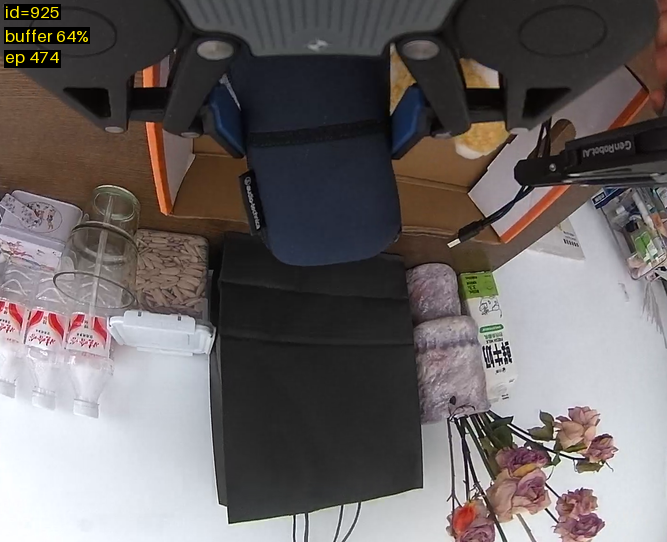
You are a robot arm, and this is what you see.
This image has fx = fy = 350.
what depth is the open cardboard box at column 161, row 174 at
0.203 m
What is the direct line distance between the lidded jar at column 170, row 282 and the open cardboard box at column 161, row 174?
0.181 m
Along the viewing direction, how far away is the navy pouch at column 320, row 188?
0.127 m
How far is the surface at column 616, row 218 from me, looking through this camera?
1.353 m
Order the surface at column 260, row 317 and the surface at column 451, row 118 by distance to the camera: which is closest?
the surface at column 451, row 118
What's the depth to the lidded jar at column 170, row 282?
0.354 m
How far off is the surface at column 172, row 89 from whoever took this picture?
0.064 m
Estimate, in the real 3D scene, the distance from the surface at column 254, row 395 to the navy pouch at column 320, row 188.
0.274 m
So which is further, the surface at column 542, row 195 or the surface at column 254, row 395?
the surface at column 254, row 395
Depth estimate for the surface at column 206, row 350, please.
0.403 m
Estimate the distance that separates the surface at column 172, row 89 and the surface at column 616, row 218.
1.993 m
